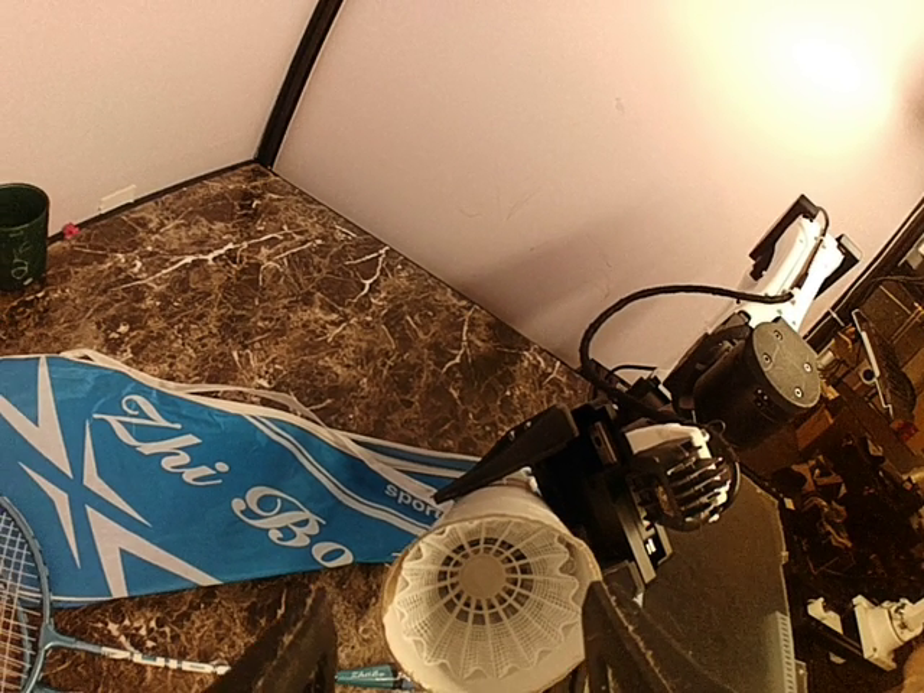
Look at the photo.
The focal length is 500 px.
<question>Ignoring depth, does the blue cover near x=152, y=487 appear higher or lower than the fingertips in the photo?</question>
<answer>higher</answer>
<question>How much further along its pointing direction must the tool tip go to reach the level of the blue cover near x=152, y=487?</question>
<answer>7.8 inches</answer>
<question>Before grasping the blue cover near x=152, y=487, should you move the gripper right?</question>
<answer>nope</answer>
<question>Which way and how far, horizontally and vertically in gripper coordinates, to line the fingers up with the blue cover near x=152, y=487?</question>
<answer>left: 9.4 inches, then down: 5.9 inches</answer>
